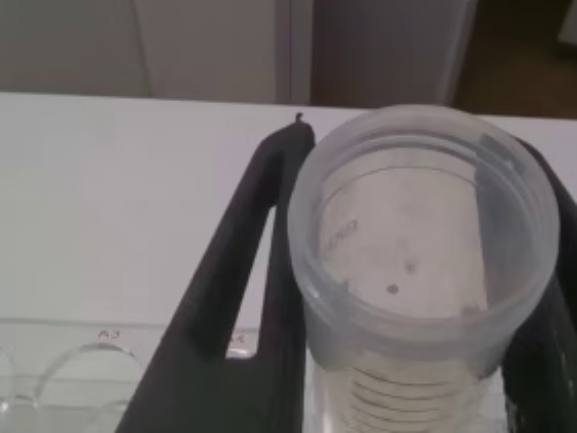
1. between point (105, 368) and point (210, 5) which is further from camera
point (210, 5)
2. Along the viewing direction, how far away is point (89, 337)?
193 mm
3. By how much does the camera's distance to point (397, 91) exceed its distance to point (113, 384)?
1034 mm
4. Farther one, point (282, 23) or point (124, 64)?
point (124, 64)
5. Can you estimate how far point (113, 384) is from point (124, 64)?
1211 mm
